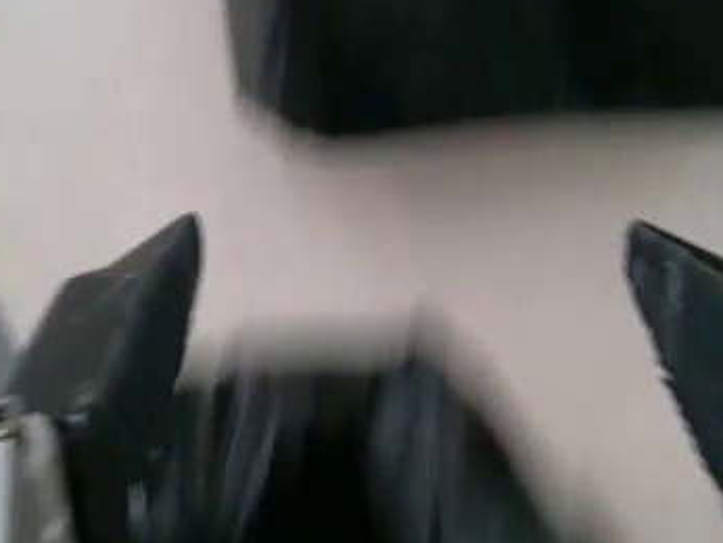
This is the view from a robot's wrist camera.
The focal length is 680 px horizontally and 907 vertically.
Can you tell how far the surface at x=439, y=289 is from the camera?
46.0cm
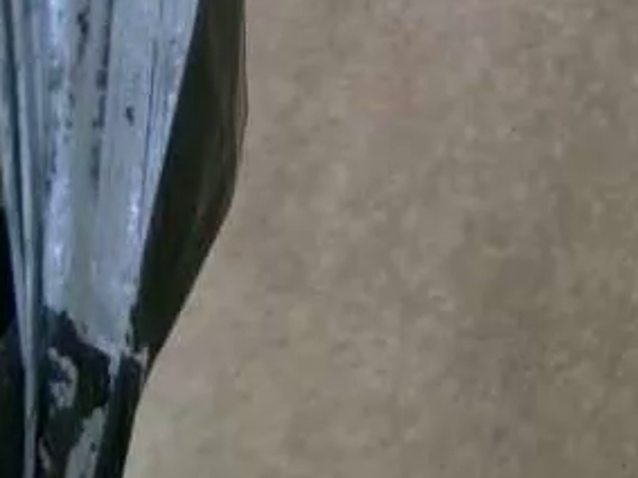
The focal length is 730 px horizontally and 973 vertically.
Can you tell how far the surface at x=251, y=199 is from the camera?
41.0cm
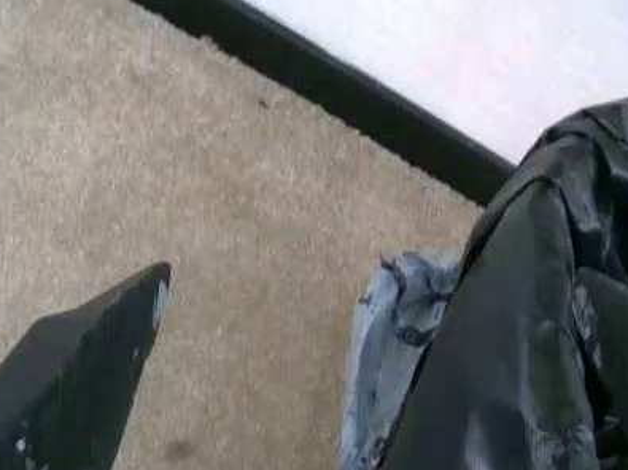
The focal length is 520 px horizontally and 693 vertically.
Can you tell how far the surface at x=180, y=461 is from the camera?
36.9cm
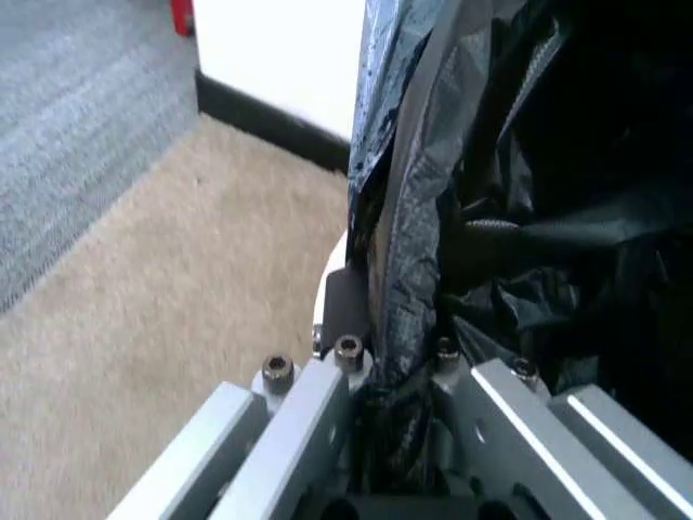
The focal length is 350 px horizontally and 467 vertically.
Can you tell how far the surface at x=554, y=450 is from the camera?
6.5cm
